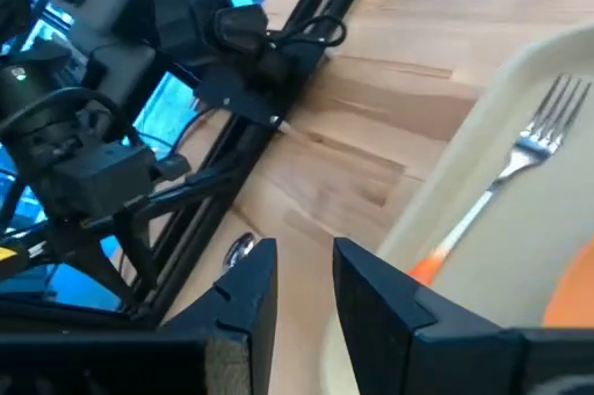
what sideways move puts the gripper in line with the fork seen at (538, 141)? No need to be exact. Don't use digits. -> Right eighteen centimetres.
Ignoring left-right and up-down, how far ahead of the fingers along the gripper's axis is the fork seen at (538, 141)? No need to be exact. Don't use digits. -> Eighteen centimetres.
